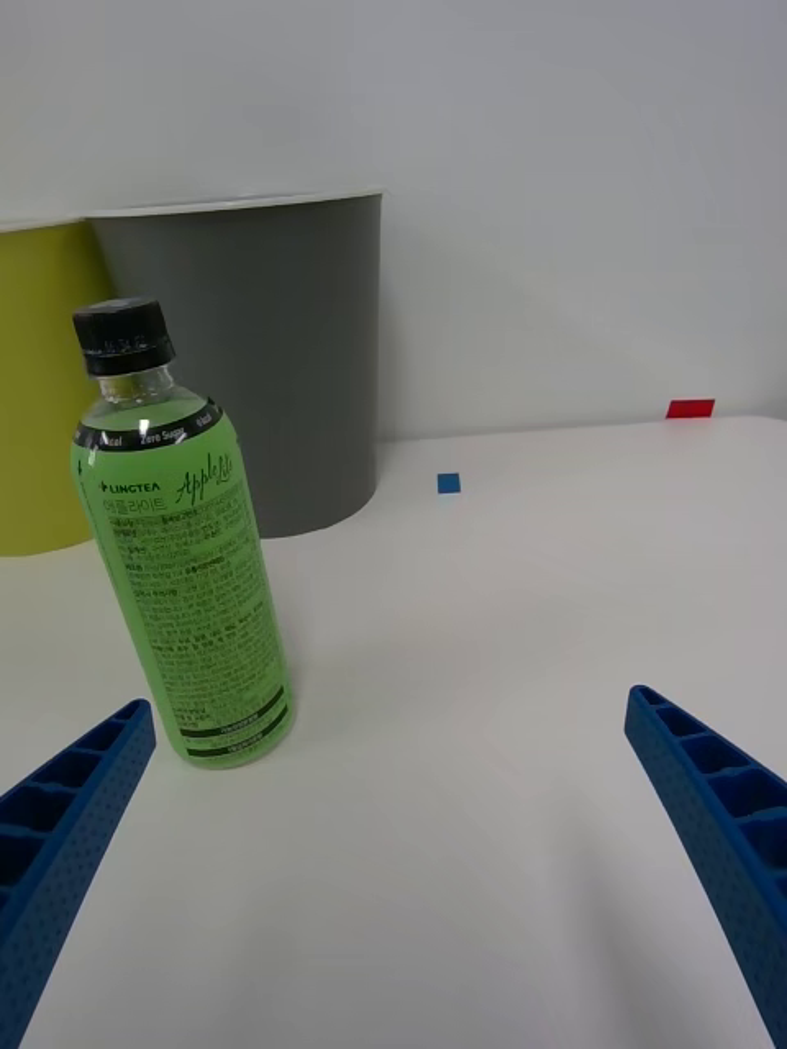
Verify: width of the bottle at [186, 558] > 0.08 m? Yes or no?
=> no
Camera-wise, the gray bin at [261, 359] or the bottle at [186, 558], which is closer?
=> the bottle
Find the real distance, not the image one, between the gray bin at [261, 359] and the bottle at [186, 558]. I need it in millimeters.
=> around 208 mm
